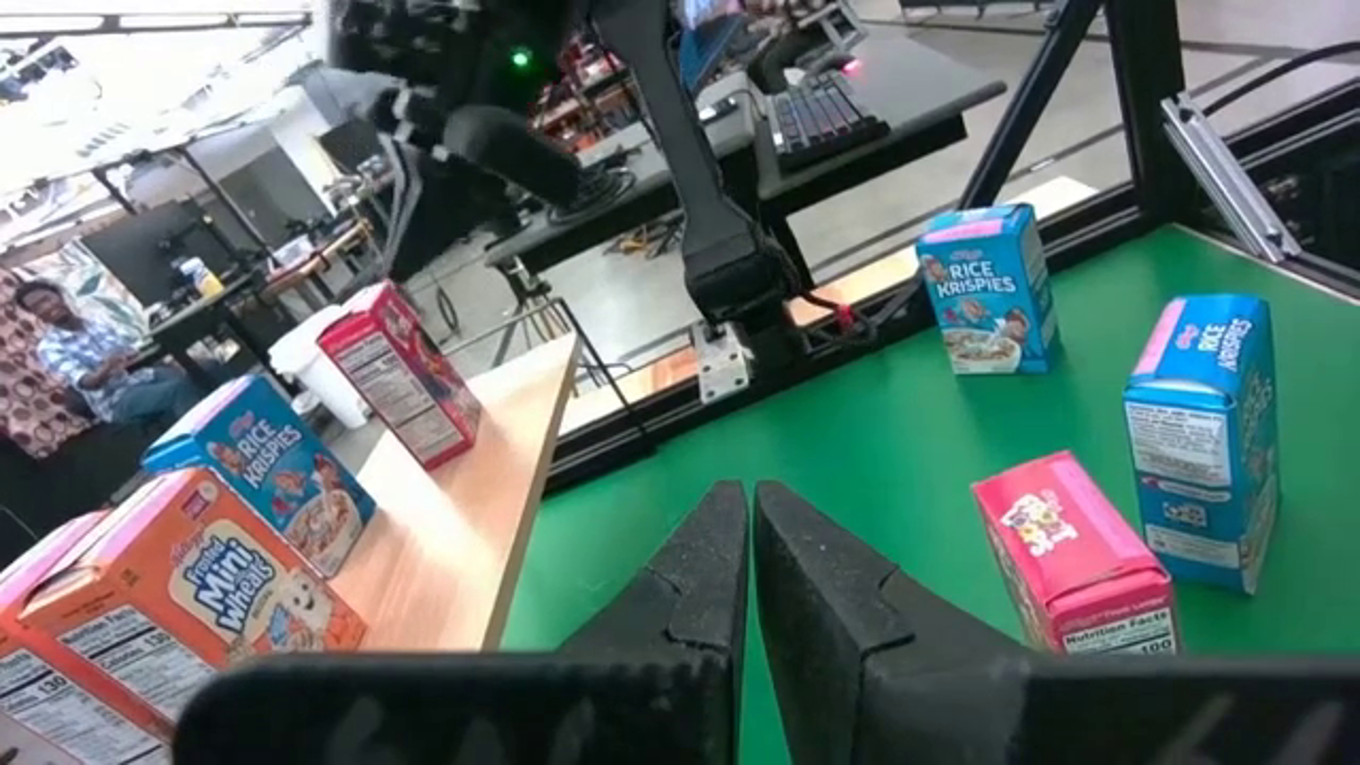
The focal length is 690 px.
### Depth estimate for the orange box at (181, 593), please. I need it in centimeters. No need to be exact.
Approximately 28 centimeters.

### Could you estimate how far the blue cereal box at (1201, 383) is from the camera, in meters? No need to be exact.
Approximately 0.28 meters.

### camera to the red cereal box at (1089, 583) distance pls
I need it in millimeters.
Approximately 234 millimeters.

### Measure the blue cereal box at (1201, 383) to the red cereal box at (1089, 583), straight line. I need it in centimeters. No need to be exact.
Approximately 11 centimeters.

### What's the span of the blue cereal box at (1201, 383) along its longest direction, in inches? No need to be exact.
Approximately 5 inches.

